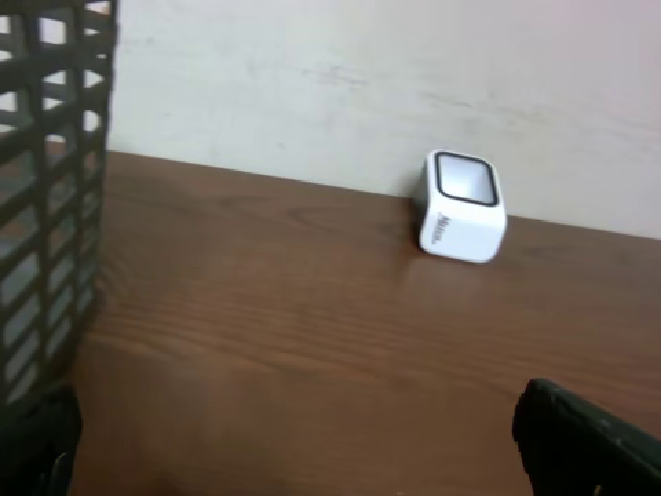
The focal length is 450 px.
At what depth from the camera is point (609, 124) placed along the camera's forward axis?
23.45 inches

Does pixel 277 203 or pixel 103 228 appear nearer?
pixel 103 228

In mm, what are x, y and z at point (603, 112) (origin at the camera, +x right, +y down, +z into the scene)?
(339, -169, 586)

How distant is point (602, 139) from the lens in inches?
23.87

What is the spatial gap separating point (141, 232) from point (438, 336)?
0.957 ft

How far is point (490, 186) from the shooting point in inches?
20.45

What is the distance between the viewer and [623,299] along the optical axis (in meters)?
0.531

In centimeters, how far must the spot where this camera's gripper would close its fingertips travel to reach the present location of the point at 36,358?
18.8

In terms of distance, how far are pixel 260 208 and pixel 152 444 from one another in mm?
312

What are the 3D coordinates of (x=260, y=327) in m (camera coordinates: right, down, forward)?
(-0.055, 0.062, 0.348)

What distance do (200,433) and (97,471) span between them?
0.058 meters

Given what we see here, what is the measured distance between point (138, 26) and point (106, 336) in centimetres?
38.0

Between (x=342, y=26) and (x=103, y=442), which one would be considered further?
(x=342, y=26)

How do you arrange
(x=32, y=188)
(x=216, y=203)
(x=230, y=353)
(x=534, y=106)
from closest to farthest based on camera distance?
(x=32, y=188) < (x=230, y=353) < (x=216, y=203) < (x=534, y=106)

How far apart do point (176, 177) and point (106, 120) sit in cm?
32.7

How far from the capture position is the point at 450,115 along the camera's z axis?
0.576 metres

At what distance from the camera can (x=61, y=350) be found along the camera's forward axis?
253 millimetres

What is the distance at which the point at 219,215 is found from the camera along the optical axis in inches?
18.90

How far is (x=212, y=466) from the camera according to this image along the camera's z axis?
0.805ft

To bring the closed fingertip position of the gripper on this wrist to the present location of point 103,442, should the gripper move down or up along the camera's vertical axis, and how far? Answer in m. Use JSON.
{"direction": "down", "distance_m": 0.076}

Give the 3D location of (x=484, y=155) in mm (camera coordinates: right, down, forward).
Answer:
(200, -122, 608)

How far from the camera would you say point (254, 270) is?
0.410 metres

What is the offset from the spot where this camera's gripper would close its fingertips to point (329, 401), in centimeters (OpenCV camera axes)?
(0.9, 7.0, 21.0)

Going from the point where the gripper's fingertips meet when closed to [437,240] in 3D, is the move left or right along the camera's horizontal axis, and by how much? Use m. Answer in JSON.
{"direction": "right", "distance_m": 0.125}

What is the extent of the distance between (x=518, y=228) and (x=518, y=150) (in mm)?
103

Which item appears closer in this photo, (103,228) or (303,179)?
(103,228)

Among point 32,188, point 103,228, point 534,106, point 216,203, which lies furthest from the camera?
point 534,106
